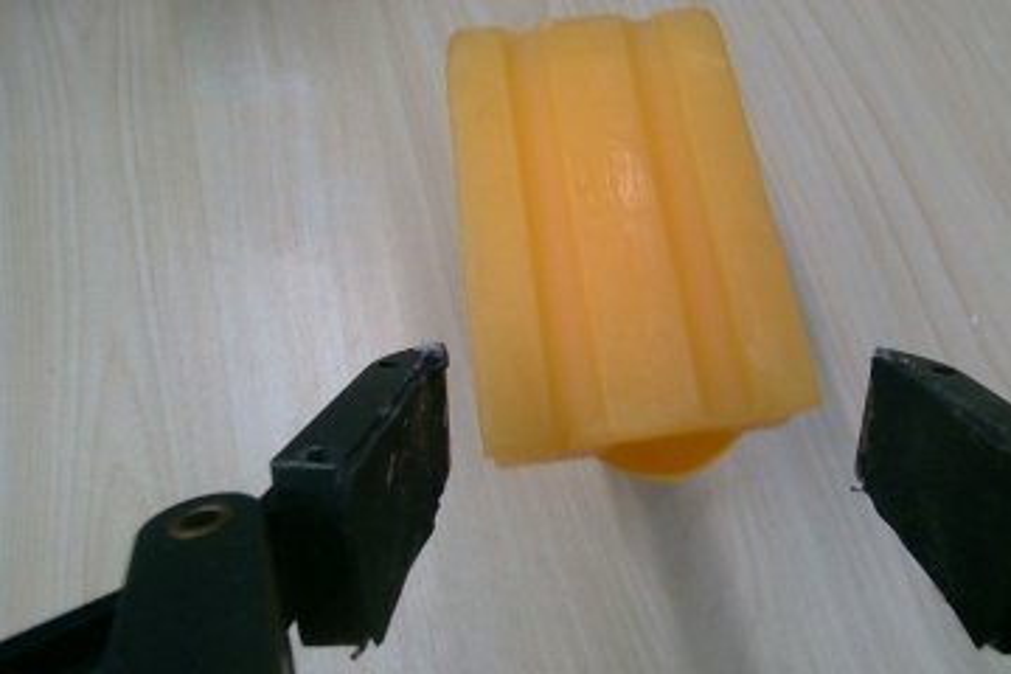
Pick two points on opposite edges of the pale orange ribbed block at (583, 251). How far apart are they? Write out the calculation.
Physical size ≈ 6.9 cm
Edges: (465, 264), (772, 232)
Size in the image = sqrt((772 - 465)^2 + (264 - 232)^2) = 309 px
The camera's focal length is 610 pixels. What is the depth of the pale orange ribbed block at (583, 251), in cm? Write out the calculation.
Depth = focal length * physical size / size in the image = 610 * 6.9 / 309 = 13.6 cm
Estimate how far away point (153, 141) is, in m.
0.24
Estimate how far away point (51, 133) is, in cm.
24.5
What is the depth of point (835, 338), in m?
0.22
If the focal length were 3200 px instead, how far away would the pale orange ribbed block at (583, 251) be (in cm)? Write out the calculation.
Depth = focal length * physical size / size in the image = 3200 * 6.9 / 309 = 71.5 cm
